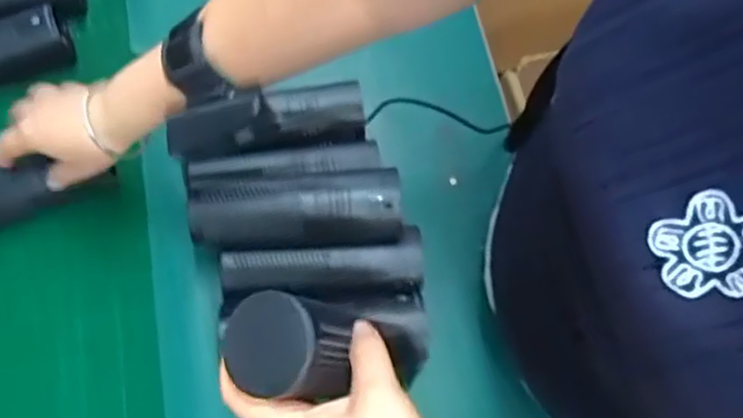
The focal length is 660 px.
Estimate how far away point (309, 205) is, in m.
0.50
